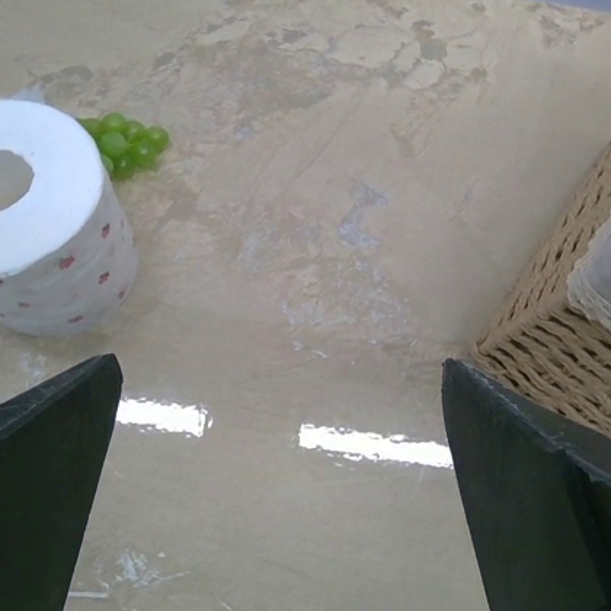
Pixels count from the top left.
Prompt: Output the position of the bare white paper towel roll minus the position of the fingertips, along camera axes x right, y up, z backward, in inches.
Response: (-5.0, 1.3, -5.5)

